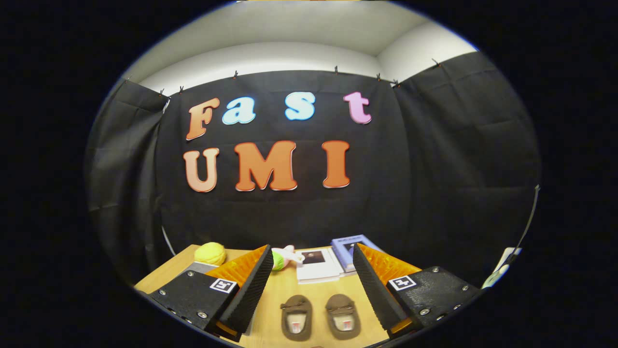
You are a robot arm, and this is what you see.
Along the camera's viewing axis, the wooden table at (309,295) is 394 millimetres out.
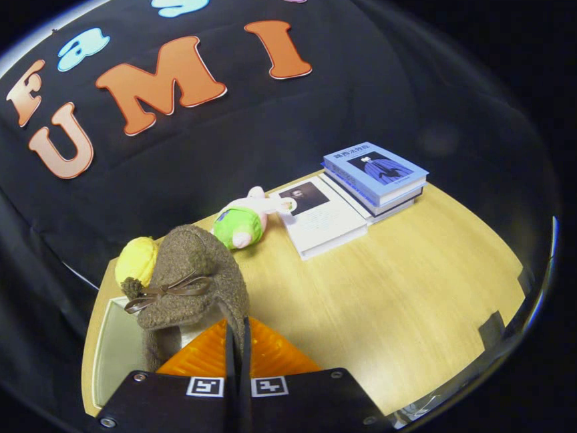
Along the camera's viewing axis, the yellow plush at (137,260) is 454 millimetres out.
